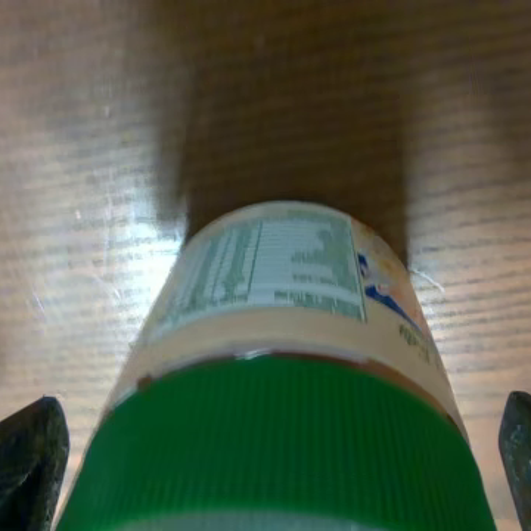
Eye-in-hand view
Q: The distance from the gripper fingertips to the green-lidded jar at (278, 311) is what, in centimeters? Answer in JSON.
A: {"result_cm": 3.2}
